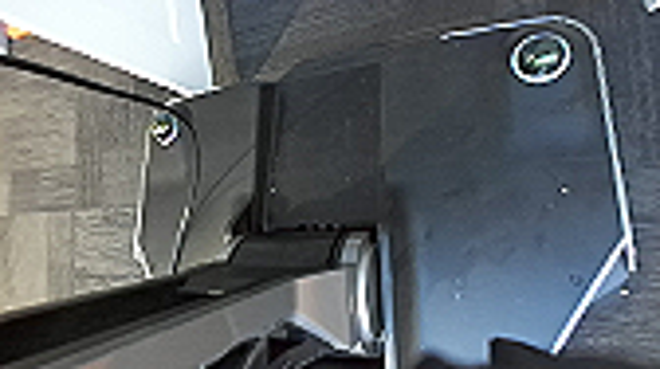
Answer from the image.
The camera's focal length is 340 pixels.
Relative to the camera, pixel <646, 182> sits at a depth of 0.56 m.
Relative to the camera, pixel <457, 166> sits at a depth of 0.40 m.
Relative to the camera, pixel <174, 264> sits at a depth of 0.53 m.
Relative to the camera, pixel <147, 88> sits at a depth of 0.98 m.
